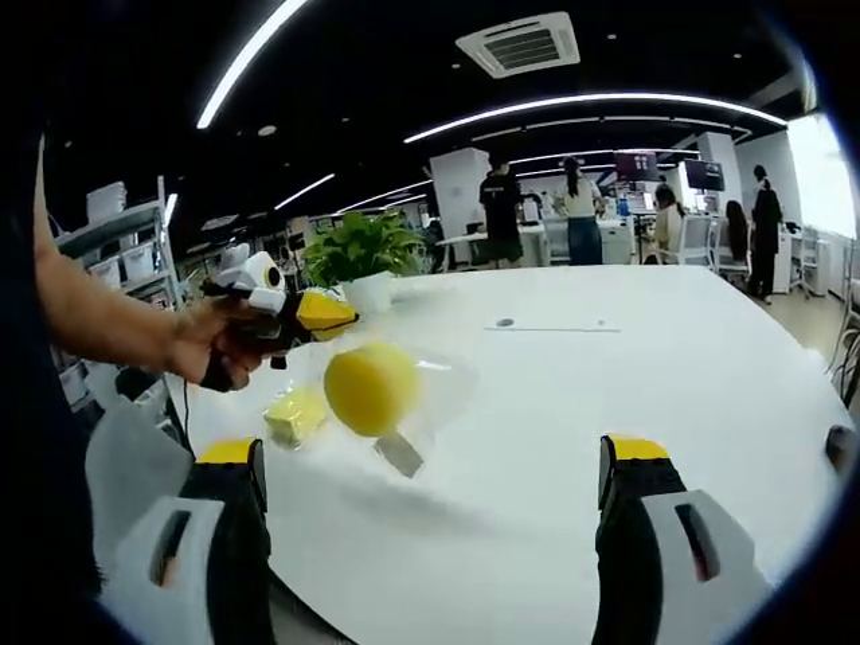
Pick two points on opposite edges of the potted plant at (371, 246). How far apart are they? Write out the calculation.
True span ~ 28.5 cm
Endpoints: (341, 286), (397, 213)
Apparent span = sqrt((397 - 341)**2 + (286 - 213)**2) = 92 px
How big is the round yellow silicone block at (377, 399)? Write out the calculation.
True span ~ 6.4 cm
Endpoints: (359, 348), (389, 432)
Apparent span = sqrt((389 - 359)**2 + (432 - 348)**2) = 89 px
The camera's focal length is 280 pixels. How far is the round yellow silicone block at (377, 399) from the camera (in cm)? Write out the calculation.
Distance from the camera = focal length * true span / apparent span = 280 * 6.4 / 89 = 20.1 cm
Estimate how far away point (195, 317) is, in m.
0.212
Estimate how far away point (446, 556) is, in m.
0.170
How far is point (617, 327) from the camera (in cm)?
47.2
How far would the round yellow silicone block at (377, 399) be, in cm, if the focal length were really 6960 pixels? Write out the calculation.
Distance from the camera = focal length * true span / apparent span = 6960 * 6.4 / 89 = 500.5 cm
